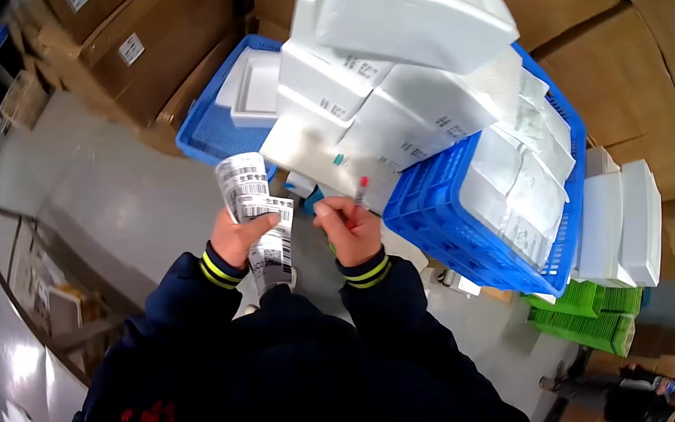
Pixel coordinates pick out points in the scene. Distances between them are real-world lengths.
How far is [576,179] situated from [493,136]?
1.032ft

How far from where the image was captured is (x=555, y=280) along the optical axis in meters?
0.471

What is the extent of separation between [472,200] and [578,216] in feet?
1.238

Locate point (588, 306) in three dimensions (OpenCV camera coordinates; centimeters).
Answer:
(147.2, 54.0, 103.2)

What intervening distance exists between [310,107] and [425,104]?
24.6cm

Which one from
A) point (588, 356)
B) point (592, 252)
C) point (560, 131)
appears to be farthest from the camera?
point (588, 356)

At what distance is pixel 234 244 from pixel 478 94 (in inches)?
15.39

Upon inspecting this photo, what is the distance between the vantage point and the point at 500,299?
1.524m

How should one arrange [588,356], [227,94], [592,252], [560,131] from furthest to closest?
1. [588,356]
2. [227,94]
3. [560,131]
4. [592,252]

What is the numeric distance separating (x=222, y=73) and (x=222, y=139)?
0.292 meters

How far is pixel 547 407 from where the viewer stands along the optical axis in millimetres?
1344

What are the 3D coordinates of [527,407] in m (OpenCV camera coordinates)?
(1.510, 1.571, 1.381)

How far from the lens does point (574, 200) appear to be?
53.6 cm

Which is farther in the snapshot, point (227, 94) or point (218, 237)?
point (227, 94)

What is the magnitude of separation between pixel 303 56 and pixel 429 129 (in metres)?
0.262

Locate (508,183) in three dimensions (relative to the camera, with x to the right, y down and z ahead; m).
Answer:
(0.385, -0.070, 0.537)

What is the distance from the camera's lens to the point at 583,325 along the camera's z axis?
109.2 cm

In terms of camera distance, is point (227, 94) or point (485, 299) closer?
point (227, 94)

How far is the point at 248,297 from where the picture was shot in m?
1.242

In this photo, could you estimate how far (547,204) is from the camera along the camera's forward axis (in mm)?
508

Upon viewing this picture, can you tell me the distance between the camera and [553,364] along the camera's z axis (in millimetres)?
1535

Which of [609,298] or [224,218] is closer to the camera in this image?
[224,218]

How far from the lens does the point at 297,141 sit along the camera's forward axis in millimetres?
628
